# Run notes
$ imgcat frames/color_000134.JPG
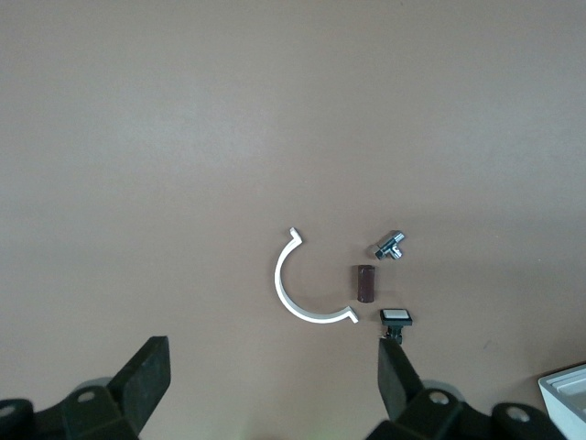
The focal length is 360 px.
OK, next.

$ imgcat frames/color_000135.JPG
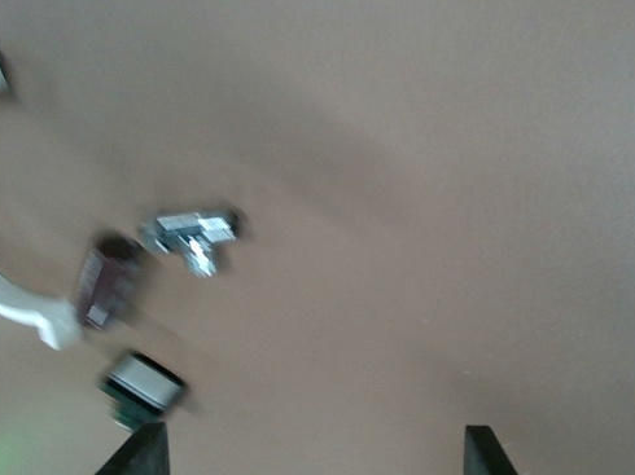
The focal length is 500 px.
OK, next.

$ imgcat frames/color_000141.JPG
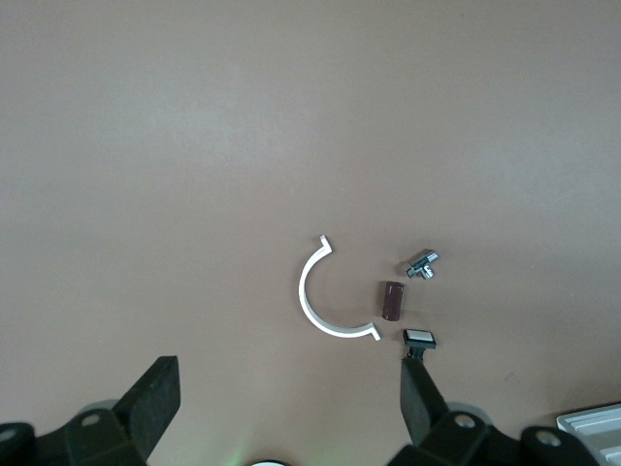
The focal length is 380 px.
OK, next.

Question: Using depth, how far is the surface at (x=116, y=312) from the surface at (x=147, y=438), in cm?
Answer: 63.3 centimetres.

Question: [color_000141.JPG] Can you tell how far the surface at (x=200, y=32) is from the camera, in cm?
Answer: 59.4 centimetres.

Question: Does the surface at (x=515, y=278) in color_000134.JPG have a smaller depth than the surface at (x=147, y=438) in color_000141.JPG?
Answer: No.

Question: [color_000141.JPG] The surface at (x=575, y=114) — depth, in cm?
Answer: 58.5 centimetres.

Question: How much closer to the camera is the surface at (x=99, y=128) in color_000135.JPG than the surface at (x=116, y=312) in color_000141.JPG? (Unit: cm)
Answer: 36.0 centimetres.

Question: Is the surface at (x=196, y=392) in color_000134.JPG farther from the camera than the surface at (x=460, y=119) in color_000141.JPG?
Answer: Yes.

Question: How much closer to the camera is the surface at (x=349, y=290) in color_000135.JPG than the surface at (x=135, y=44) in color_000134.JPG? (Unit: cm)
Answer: 28.5 centimetres.

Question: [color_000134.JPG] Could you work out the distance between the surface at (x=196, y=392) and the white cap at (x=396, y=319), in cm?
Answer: 40.8 centimetres.

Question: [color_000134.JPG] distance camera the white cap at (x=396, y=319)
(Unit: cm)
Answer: 61.3 centimetres.

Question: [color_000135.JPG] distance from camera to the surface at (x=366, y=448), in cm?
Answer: 34.1 centimetres.

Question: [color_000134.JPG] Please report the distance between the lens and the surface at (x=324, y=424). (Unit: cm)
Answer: 68.3 centimetres.

